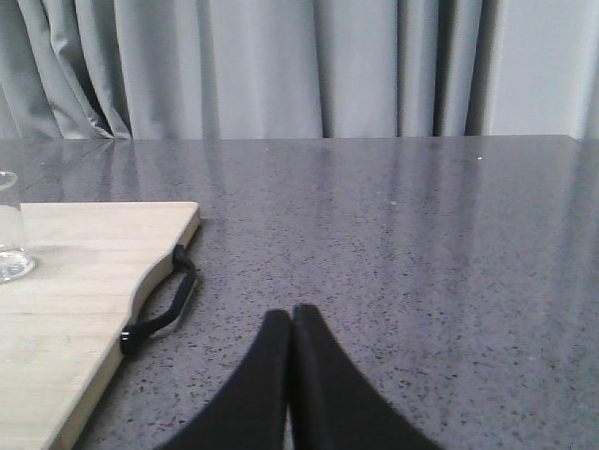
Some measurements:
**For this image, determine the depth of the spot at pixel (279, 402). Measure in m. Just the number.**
0.077

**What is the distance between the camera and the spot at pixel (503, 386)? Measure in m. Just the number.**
0.244

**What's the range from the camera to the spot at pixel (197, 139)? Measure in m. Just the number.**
0.740

